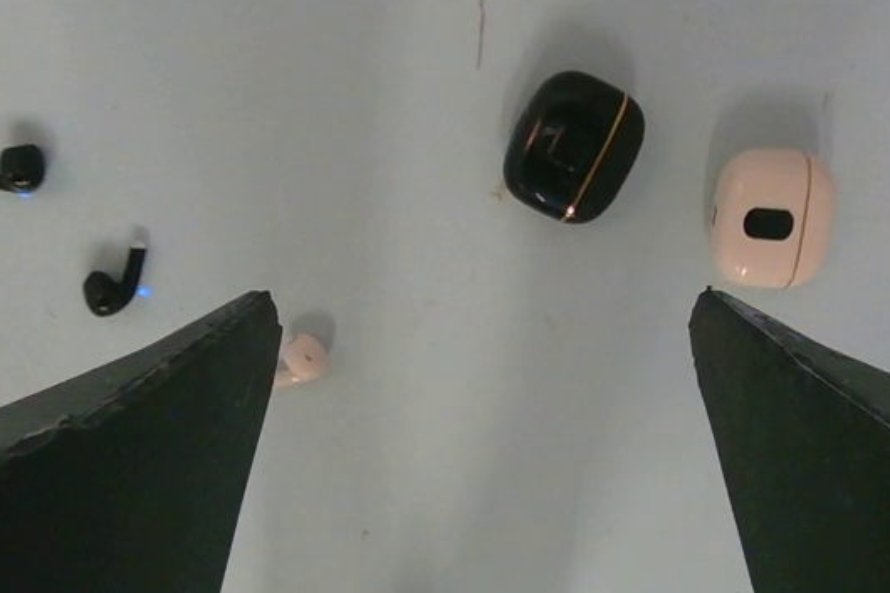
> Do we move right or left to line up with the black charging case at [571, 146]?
right
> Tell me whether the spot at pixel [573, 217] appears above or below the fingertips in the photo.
above
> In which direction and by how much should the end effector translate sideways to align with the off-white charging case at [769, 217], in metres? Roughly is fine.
right 0.11 metres
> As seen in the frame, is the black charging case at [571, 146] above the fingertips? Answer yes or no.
yes
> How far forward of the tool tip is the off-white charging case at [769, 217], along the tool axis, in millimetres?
91 millimetres
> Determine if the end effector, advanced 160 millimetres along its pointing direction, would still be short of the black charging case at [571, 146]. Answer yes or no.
no
